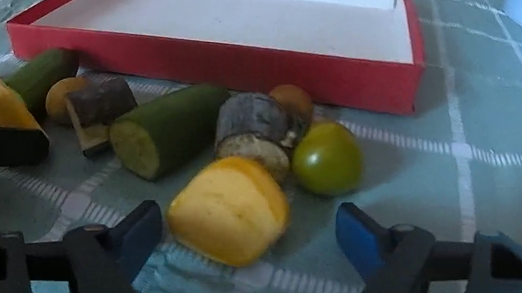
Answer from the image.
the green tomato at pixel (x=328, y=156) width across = 3.1 cm
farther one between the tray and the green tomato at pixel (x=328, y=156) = the tray
